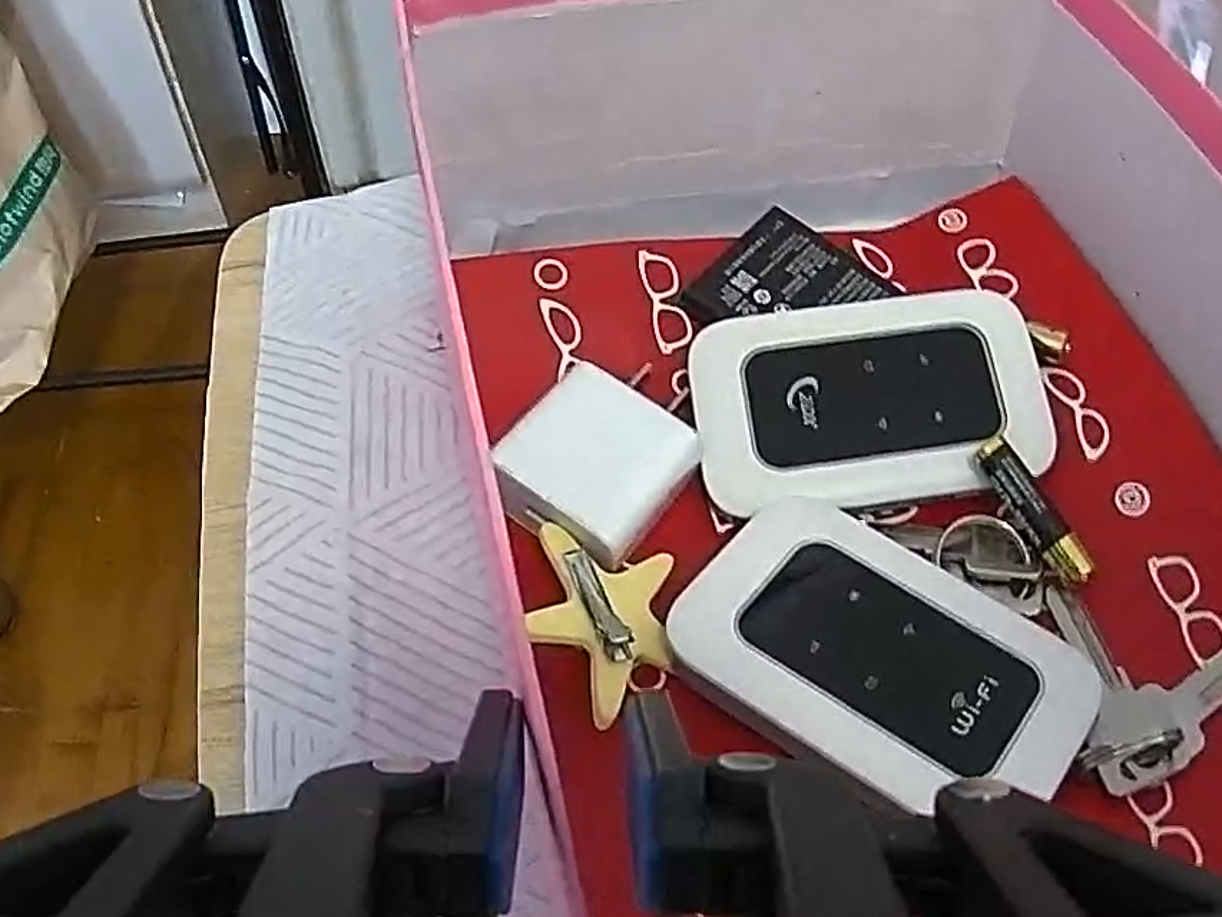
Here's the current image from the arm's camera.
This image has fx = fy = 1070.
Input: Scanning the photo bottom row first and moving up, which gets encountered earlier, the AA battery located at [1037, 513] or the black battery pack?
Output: the AA battery
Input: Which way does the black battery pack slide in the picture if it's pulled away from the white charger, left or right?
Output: right
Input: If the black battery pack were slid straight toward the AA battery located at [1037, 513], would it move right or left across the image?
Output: right
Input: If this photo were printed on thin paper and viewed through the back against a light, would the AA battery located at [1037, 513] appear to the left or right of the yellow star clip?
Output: left
